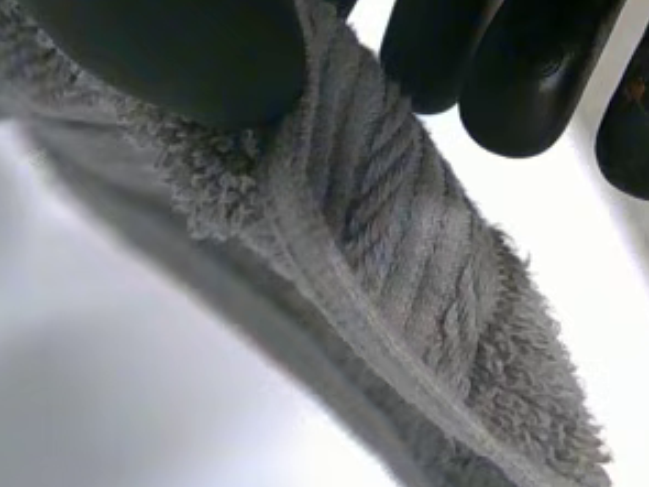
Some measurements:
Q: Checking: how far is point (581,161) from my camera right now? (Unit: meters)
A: Roughly 0.703 m from the viewpoint.
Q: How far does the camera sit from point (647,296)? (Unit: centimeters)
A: It's about 68.7 cm away.
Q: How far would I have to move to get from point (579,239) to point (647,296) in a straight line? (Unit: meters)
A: Around 0.086 m, point to point.
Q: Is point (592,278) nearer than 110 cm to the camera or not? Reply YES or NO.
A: YES
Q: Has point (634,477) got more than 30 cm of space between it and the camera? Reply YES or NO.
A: YES
